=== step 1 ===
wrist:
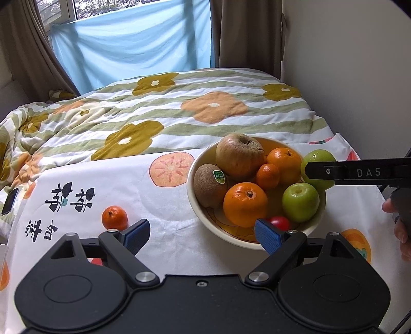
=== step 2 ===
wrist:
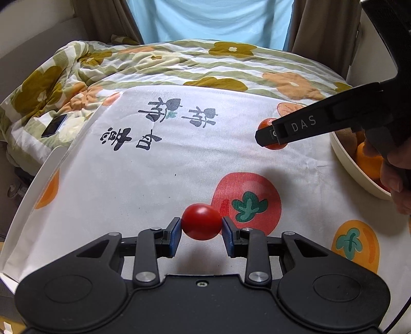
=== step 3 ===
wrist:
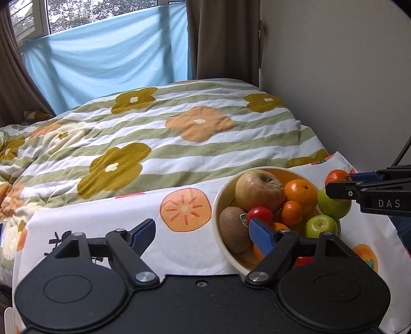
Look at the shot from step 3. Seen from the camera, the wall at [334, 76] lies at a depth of 25.5 in.
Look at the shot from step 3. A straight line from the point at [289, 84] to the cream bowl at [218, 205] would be 42.5 in long.
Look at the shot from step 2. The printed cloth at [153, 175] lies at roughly 8.7 in from the camera.
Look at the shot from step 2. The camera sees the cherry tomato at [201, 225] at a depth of 5.3 in.
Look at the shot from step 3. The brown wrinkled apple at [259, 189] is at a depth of 9.5 in.
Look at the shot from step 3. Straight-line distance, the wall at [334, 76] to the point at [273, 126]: 16.6 in.
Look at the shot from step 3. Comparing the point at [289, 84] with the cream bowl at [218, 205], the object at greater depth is the point at [289, 84].
